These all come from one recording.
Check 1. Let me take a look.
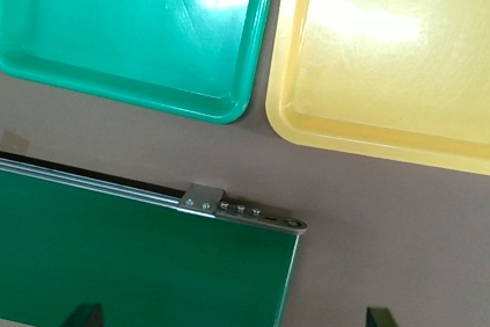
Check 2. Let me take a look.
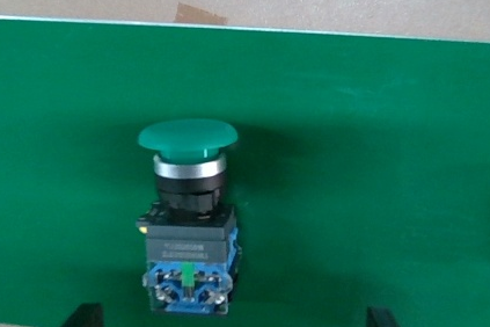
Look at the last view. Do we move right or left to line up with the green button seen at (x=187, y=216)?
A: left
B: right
A

